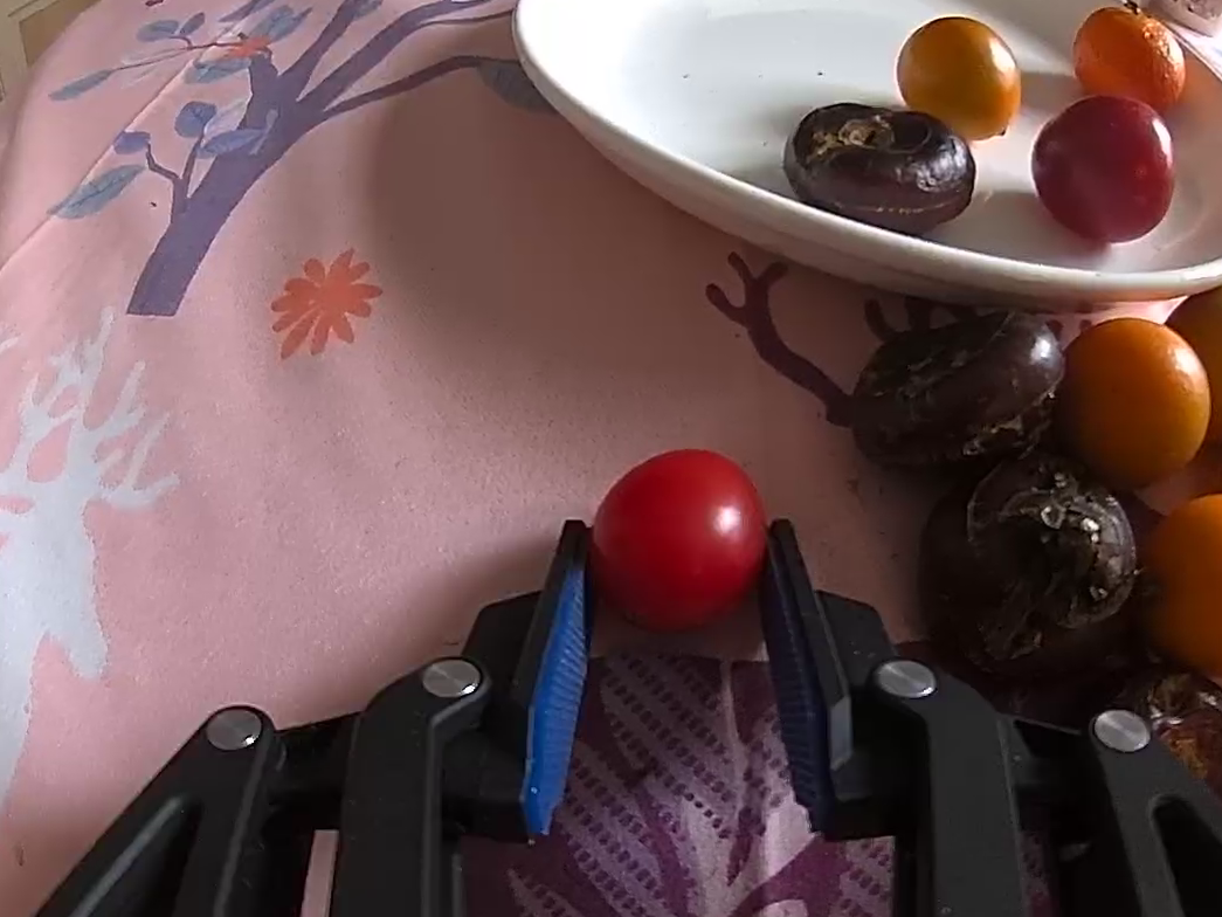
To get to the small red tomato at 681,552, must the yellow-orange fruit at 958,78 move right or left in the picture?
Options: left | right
left

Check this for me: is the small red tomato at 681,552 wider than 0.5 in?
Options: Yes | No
Yes

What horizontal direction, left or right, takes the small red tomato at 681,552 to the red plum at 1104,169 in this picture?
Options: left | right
right

